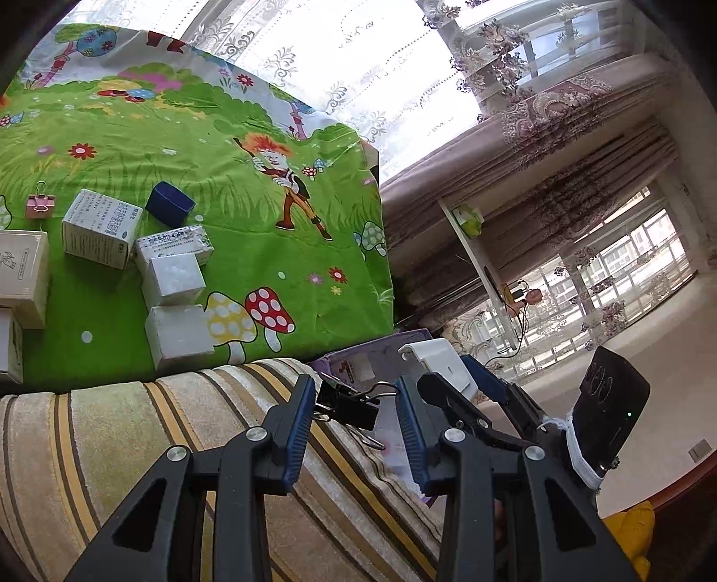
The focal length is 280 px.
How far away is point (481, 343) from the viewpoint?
5.456 feet

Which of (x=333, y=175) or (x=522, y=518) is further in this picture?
(x=333, y=175)

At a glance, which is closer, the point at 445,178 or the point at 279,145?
the point at 279,145

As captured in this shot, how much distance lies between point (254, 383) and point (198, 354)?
4.7cm

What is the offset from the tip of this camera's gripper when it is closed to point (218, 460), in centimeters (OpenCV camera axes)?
(-4.1, 1.2, -6.2)

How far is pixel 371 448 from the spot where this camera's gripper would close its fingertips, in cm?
10.7

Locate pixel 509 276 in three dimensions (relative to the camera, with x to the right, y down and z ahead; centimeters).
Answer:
(94.0, -20.3, 146.9)

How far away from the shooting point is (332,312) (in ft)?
1.192

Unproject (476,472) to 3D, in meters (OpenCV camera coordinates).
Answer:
(0.034, 0.045, 0.061)

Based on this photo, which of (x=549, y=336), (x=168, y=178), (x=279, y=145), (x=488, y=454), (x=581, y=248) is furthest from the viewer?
(x=549, y=336)

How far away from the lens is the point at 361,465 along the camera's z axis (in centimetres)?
17.0

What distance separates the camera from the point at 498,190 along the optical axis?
1153 mm

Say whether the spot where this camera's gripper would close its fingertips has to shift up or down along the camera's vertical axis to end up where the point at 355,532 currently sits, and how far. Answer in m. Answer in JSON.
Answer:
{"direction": "down", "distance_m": 0.092}

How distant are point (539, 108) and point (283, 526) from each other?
1253 mm

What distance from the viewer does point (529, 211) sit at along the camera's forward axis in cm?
131.8

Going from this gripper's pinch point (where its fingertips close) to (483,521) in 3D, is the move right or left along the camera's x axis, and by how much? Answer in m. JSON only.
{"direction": "right", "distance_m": 0.030}

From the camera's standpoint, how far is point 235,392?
0.163 metres

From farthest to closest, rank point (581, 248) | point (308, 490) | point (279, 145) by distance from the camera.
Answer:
point (581, 248) → point (279, 145) → point (308, 490)

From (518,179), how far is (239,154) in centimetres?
130.6

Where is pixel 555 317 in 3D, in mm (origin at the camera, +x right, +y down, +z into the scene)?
(1269, 50, 1401)

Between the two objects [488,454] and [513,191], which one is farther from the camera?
[513,191]

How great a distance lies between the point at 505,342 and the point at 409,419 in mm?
1737

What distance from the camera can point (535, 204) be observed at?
1.283 metres

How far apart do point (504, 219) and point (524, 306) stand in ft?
2.010

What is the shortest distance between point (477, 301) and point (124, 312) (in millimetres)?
1791

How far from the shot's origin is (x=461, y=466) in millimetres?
65

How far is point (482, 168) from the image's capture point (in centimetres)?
89.7
